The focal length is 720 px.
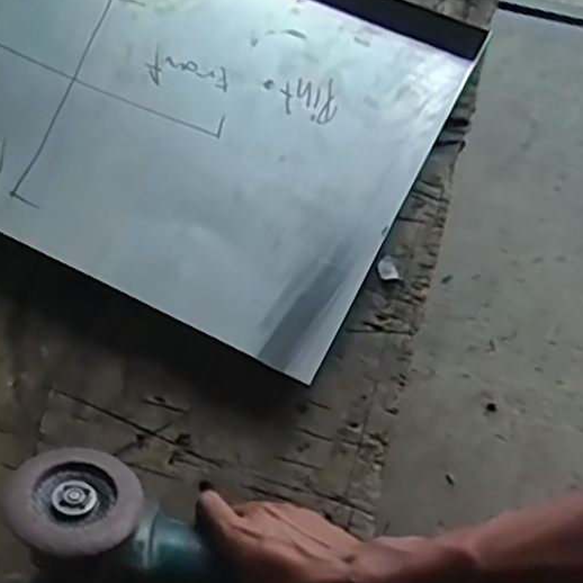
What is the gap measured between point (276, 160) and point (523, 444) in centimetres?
97.0

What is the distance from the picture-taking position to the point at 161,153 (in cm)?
70.1

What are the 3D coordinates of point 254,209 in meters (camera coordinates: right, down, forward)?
(-0.035, -0.074, 0.678)

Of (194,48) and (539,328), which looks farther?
(539,328)

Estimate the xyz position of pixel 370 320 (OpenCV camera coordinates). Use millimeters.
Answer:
(68, 27, 650)

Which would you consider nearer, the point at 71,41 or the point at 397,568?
the point at 397,568

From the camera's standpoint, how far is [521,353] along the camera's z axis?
5.031 feet

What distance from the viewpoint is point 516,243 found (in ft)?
5.297

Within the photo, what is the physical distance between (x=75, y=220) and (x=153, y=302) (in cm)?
12.0

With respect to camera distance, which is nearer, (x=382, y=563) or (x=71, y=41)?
(x=382, y=563)

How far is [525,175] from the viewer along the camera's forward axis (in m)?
1.718

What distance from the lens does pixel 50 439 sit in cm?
57.9

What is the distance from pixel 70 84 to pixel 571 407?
46.56 inches

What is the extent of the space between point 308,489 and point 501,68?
1.499 m

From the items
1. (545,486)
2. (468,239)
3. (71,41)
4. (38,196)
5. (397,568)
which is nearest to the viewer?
(397,568)

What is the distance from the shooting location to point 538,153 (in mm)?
1752

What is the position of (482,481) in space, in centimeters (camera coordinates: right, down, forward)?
(36.5, 36.9, 142.6)

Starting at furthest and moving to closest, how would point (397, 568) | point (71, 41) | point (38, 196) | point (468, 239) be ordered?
point (468, 239)
point (71, 41)
point (38, 196)
point (397, 568)

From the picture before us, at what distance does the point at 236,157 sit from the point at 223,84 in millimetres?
89

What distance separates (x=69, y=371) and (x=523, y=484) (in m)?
1.083

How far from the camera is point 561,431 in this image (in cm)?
147.8

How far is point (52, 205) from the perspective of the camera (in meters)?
0.663

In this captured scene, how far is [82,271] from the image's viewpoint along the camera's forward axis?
2.028ft
